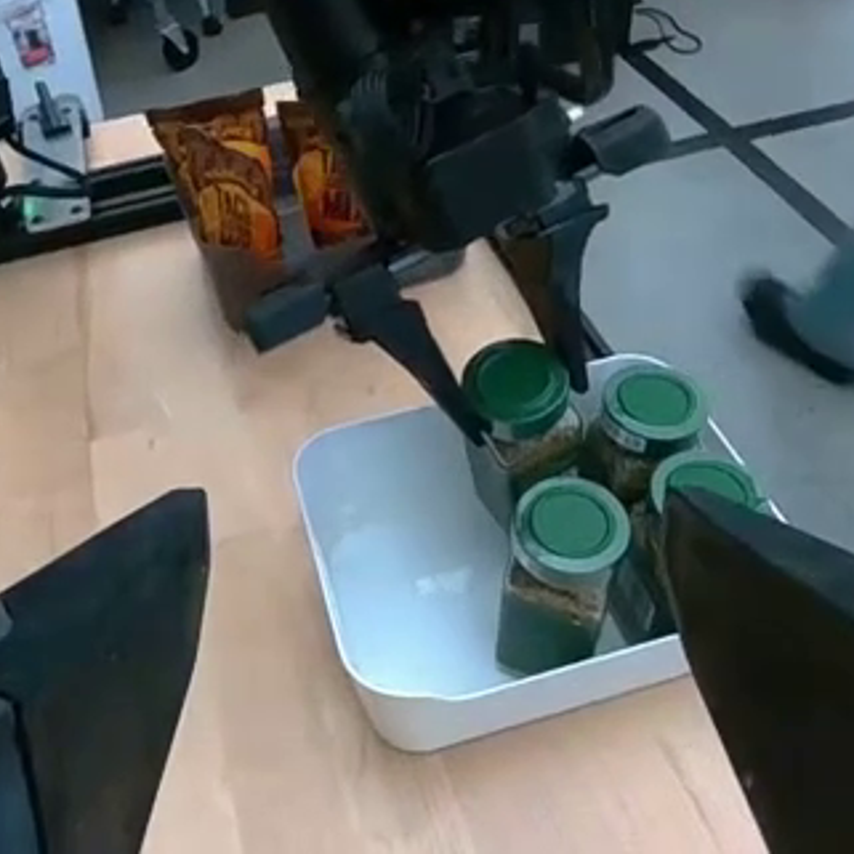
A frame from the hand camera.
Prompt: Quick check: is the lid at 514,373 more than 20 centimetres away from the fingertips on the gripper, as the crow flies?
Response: Yep

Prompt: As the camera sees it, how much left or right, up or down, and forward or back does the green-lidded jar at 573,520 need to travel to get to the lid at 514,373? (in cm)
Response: 1.7 centimetres to the left / 5.7 centimetres up / 2.9 centimetres forward

